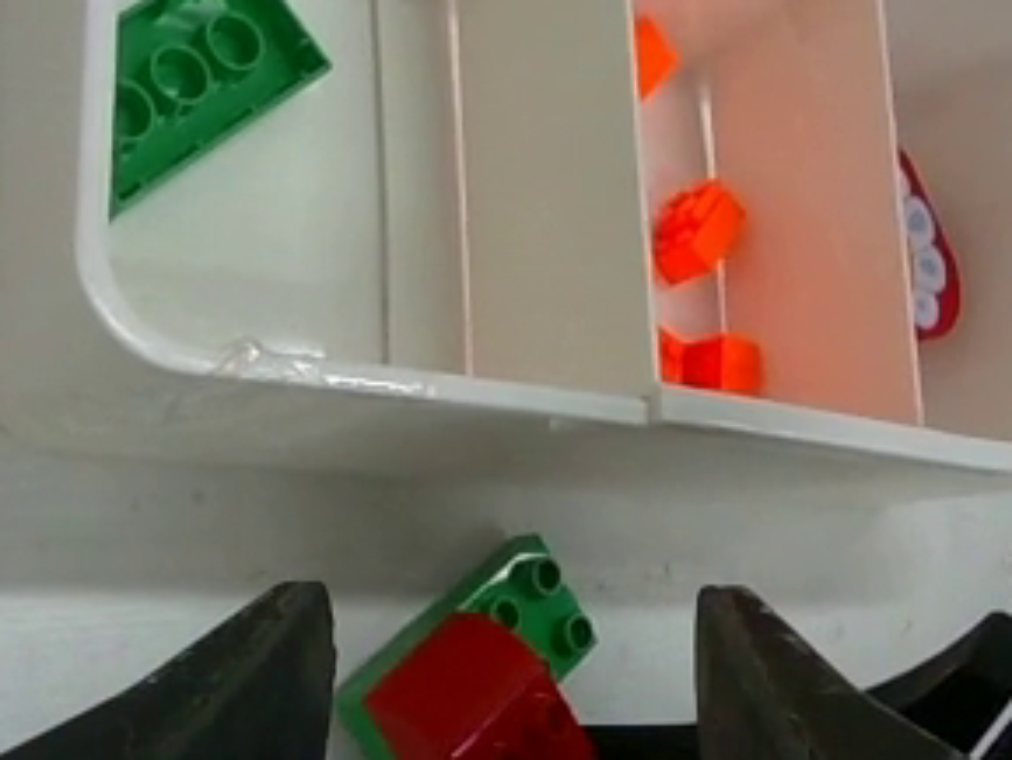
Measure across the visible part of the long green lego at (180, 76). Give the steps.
Physical size ≈ 3.1 cm
Edge pixels: (134, 8), (222, 139)
Apparent size = √((222 - 134)² + (139 - 8)²) = 158 px
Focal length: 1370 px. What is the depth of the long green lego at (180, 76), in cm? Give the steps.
Depth = focal length × physical size / apparent size = 1370 × 3.1 / 158 = 26.9 cm
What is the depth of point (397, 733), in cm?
27.7
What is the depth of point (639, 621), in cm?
34.7
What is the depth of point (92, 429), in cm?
23.7
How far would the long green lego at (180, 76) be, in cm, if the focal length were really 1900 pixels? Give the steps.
Depth = focal length × physical size / apparent size = 1900 × 3.1 / 158 = 37.3 cm
